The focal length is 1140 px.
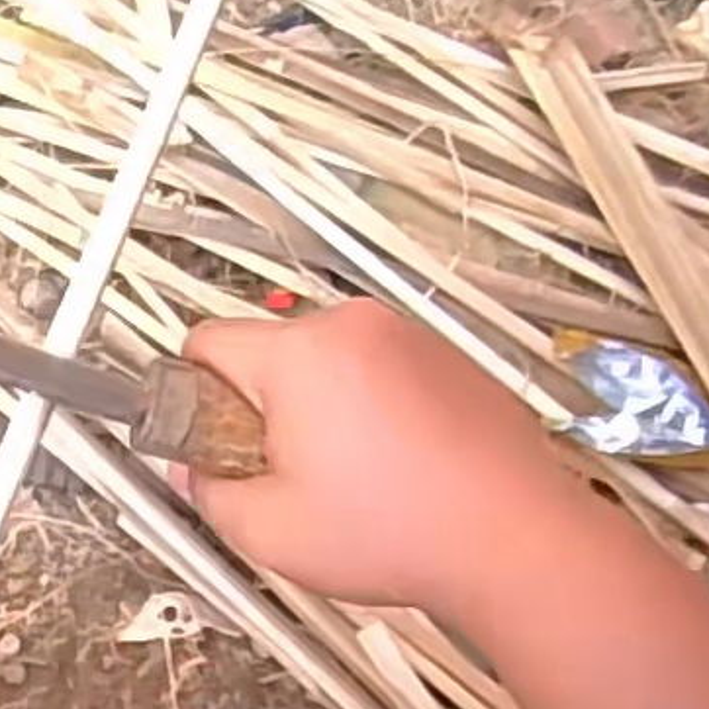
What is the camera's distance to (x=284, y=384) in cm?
34.1

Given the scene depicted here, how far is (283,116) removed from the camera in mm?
895

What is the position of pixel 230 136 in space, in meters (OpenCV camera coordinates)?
(-0.095, -0.165, 0.859)

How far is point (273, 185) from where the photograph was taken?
2.808 ft

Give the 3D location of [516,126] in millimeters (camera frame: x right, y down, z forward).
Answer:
(123, -178, 920)

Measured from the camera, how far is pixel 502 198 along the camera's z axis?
87.7cm

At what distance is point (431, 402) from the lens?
1.100ft

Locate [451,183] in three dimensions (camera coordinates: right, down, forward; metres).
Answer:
(0.071, -0.130, 0.884)

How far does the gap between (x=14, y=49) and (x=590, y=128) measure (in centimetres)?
44.7

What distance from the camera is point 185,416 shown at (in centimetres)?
34.4

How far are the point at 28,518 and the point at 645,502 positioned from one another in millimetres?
428

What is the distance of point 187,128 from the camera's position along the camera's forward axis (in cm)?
85.3

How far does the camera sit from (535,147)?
3.001 ft

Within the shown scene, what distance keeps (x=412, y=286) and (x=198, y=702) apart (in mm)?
329

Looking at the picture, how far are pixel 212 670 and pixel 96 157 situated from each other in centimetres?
40.0

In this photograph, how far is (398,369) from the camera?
1.111 feet
